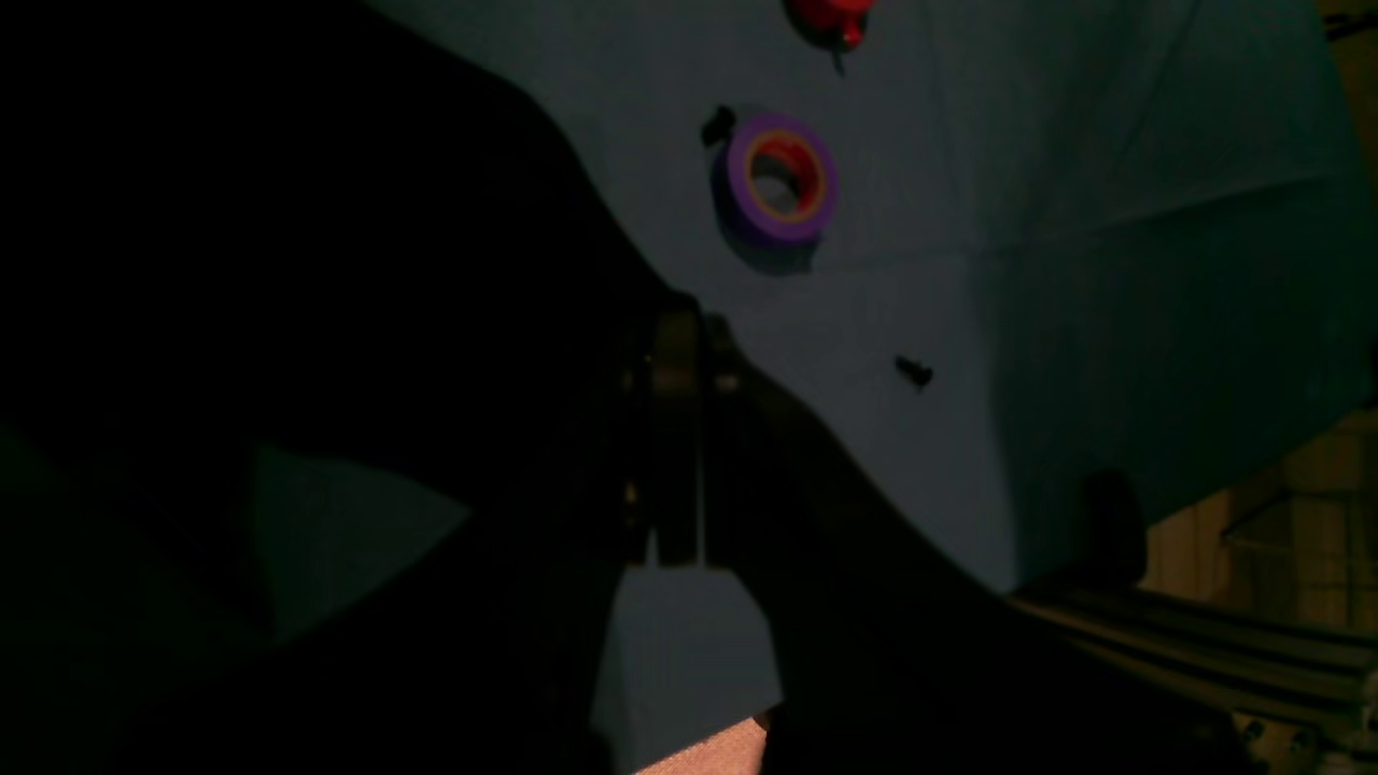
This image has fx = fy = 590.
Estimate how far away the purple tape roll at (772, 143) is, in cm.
23.4
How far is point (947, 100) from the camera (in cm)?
29.2
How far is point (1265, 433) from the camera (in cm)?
43.2
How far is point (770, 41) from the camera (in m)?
0.246
